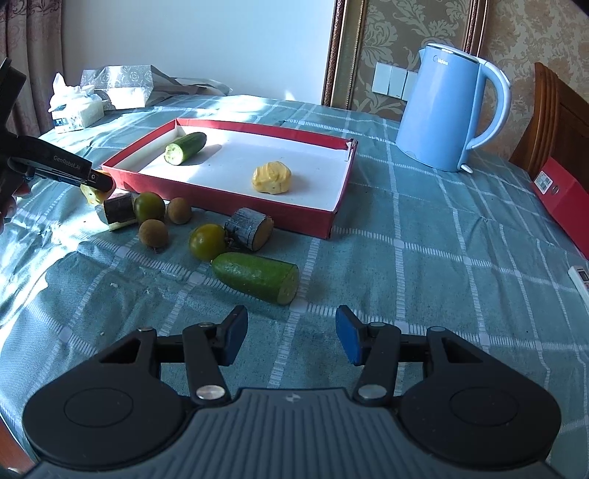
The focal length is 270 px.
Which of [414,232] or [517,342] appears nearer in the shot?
[517,342]

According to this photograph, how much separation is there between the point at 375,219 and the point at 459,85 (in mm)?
310

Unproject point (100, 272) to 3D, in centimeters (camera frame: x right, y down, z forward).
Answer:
(-18.2, 2.5, 21.5)

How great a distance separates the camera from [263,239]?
0.829 feet

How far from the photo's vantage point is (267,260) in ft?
0.694

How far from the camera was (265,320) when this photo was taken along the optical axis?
0.669ft

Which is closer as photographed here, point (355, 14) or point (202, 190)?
point (202, 190)

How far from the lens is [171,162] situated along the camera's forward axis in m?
0.354

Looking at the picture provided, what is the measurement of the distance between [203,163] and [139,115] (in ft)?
1.170

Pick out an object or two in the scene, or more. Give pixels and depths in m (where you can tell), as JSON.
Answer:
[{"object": "tray", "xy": [313, 221], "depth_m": 0.262}, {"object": "blue kettle", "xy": [445, 114], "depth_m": 0.391}, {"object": "wooden chair", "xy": [552, 111]}, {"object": "red box", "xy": [563, 199]}]

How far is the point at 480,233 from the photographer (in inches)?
12.27

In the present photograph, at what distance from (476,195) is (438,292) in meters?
0.275

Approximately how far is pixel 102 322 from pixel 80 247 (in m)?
0.109

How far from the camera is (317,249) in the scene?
26.6 cm

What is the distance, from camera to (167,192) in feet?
0.957

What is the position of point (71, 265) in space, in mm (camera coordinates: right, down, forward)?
(-226, 21, 215)

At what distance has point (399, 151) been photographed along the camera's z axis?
0.476m

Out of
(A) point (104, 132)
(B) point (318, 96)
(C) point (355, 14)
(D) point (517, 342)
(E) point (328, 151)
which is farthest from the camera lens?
(B) point (318, 96)
